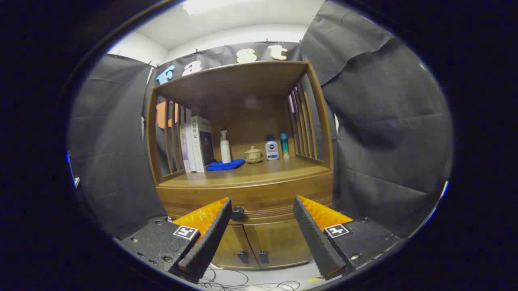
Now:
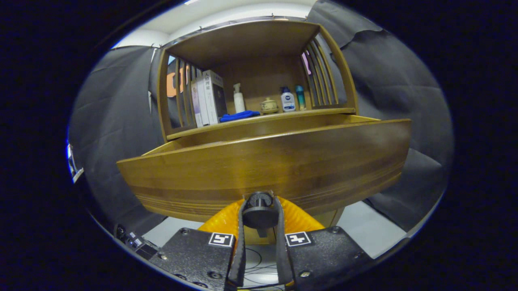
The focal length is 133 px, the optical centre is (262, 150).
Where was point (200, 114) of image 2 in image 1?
[188, 161]
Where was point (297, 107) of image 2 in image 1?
[281, 155]
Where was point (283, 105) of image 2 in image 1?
[267, 154]
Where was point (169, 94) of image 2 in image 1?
[160, 125]
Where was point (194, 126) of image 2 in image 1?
[183, 171]
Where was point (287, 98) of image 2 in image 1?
[271, 146]
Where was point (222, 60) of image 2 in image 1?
[210, 102]
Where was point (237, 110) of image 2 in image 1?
[223, 158]
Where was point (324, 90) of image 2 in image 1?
[305, 140]
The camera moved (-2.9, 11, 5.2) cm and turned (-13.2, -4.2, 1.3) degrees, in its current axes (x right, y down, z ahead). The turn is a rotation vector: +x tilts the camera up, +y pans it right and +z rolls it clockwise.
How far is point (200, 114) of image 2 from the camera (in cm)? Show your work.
Same point in image 1: (188, 161)
Lens distortion: too large to triangulate
Depth ≈ 48.5 cm
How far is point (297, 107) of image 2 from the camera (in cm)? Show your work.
Same point in image 1: (281, 155)
Lens distortion: too large to triangulate
Depth ≈ 61.5 cm
